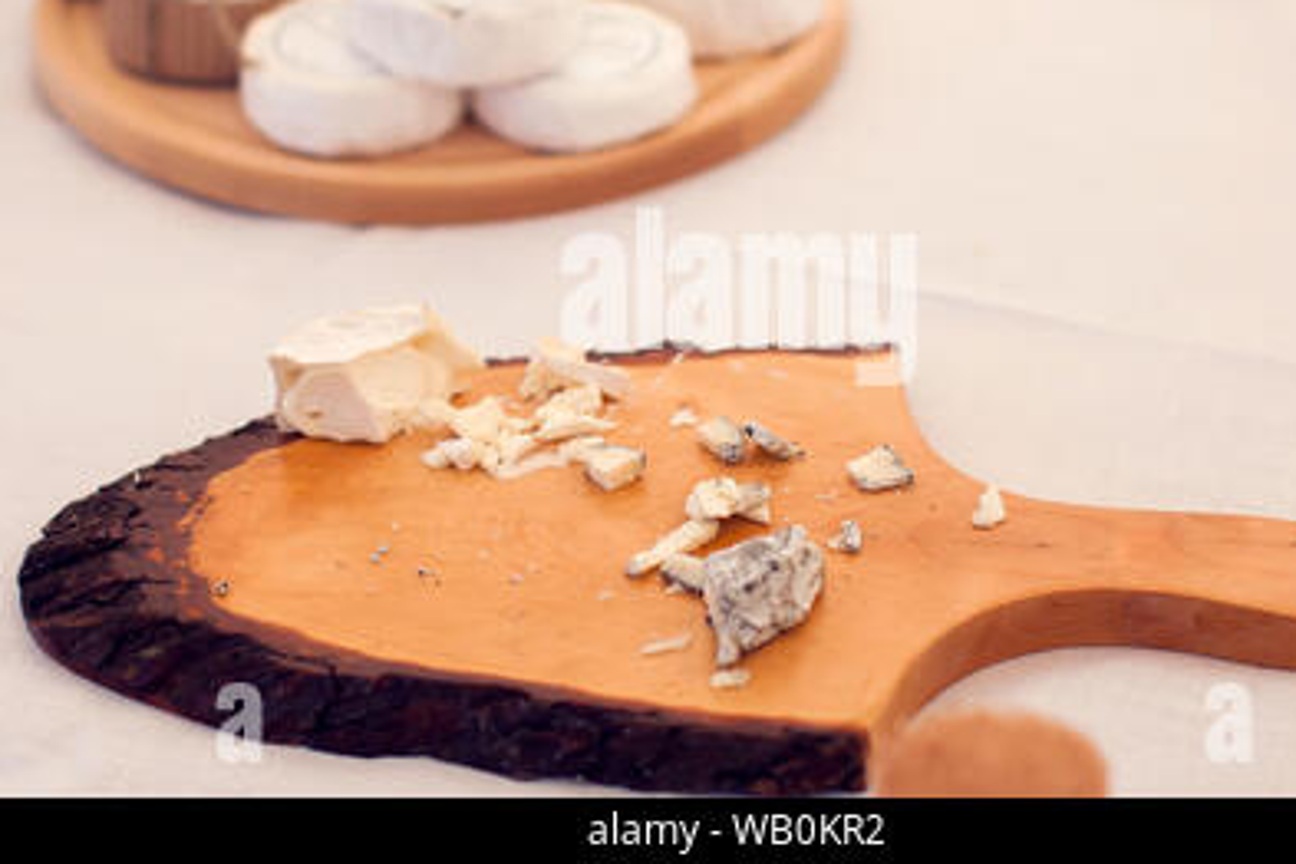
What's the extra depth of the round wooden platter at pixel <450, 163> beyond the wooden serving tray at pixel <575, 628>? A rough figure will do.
10 in
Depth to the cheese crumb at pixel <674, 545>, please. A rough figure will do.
36 in
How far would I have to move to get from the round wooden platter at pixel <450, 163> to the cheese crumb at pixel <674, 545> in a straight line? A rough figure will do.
11 in
